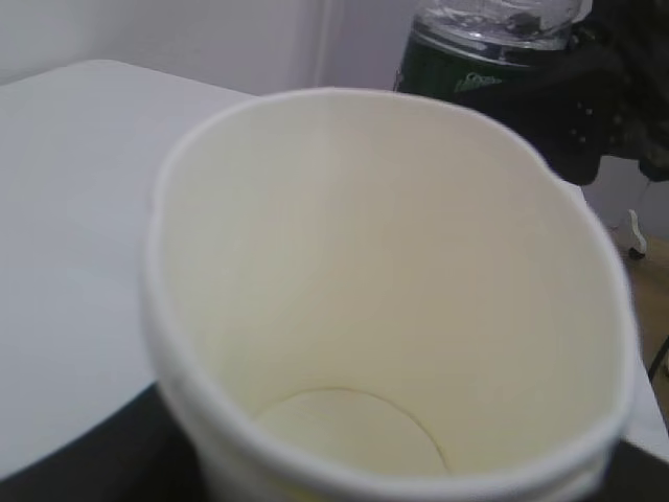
Of the pair point (107, 260) and point (22, 389), the one farther out is point (107, 260).
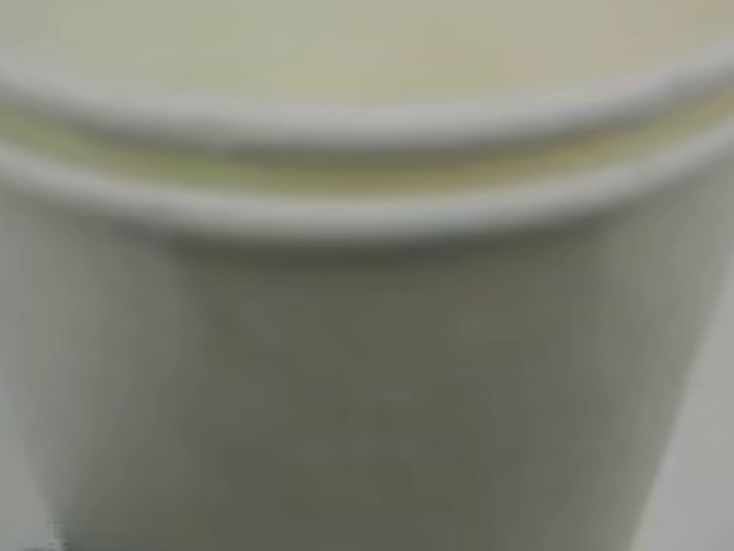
Of the pair point (9, 509) and point (716, 298), the one farther out is point (716, 298).
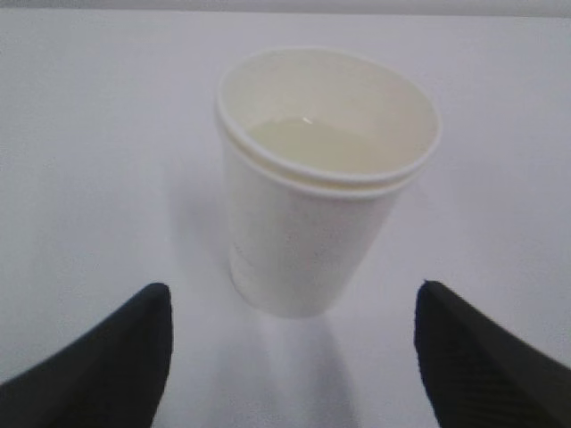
Of the pair point (556, 235) and point (191, 252), the one farther out is point (556, 235).
